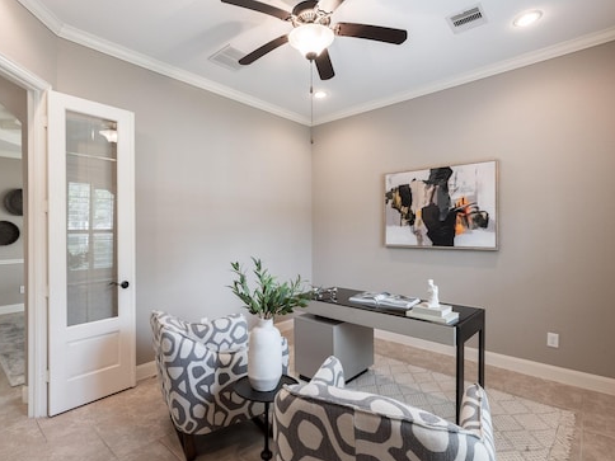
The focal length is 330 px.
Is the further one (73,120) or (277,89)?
(277,89)

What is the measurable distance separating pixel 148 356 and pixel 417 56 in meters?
3.71

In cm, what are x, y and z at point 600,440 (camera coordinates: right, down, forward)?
(185, 133, 220)

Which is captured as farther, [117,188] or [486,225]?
[486,225]

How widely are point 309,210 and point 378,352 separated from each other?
209 cm

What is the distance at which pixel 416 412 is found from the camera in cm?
100

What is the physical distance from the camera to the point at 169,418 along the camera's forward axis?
2.32 meters

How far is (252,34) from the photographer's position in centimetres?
264

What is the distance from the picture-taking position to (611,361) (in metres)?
2.79

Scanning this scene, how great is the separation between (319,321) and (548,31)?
2998 mm

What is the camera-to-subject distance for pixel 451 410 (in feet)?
8.23

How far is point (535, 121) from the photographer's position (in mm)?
3096

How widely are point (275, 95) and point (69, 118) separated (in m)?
2.16

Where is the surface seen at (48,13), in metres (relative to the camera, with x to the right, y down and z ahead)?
(-1.88, -1.57, 2.28)

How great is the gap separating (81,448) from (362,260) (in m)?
3.22

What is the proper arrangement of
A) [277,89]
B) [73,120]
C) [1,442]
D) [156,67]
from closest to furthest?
[1,442] < [73,120] < [156,67] < [277,89]

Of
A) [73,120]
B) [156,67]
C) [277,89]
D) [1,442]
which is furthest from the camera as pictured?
[277,89]

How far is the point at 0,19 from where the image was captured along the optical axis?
1.90 metres

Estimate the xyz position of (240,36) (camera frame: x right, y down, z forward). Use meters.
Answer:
(-0.56, -1.59, 2.66)

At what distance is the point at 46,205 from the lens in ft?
7.48

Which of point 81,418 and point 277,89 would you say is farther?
point 277,89

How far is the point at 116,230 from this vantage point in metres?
2.68

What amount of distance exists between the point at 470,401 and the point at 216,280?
2.81 m
